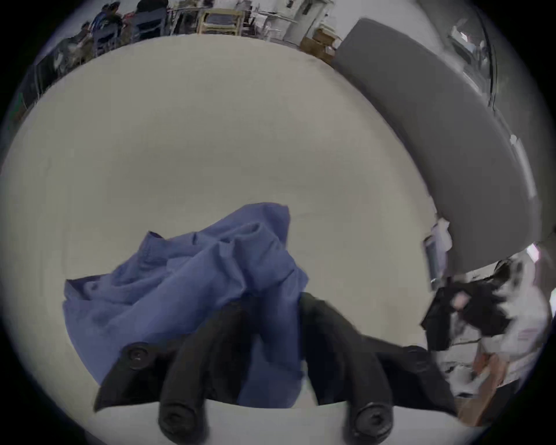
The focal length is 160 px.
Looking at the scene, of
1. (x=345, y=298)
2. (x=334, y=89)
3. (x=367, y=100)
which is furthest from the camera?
(x=367, y=100)

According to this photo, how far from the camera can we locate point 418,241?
0.327 m

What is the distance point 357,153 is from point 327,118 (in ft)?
0.361

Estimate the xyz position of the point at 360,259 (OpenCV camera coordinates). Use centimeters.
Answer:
(12.4, 5.4, 22.4)

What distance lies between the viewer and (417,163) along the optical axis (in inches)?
20.89

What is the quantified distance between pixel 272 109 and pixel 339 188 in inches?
7.91

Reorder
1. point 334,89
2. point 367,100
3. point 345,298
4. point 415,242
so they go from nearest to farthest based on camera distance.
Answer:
point 345,298
point 415,242
point 334,89
point 367,100

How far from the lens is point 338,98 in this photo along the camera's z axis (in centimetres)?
43.5

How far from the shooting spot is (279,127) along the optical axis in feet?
0.850

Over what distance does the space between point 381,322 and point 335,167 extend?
27.8 centimetres

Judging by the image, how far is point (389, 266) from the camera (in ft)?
0.811

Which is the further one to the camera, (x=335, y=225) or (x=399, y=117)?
(x=399, y=117)

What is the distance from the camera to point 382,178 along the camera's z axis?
0.339 metres

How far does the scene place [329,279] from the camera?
0.637 ft

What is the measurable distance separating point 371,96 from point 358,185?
0.785 metres

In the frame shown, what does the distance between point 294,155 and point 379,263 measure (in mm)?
226

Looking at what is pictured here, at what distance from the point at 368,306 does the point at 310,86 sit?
586mm

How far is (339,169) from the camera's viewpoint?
0.273m

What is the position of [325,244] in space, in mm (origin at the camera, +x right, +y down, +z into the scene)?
(62, 28, 209)

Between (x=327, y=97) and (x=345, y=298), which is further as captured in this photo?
(x=327, y=97)

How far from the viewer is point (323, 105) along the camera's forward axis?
362mm

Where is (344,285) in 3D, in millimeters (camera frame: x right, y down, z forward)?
(88, 83, 199)
